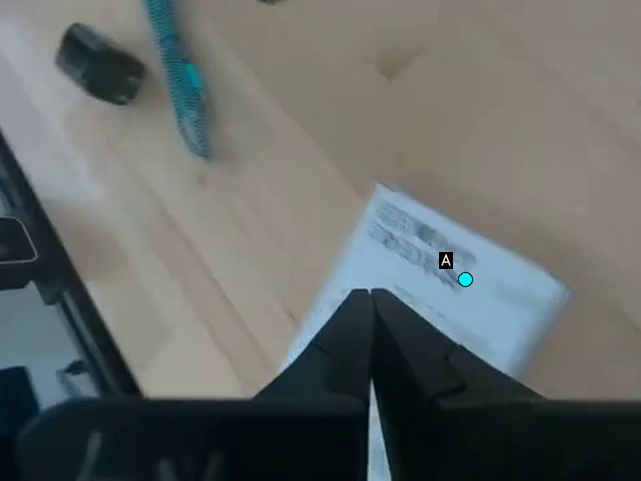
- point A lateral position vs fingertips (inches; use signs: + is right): +1.8
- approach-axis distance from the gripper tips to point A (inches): 2.8
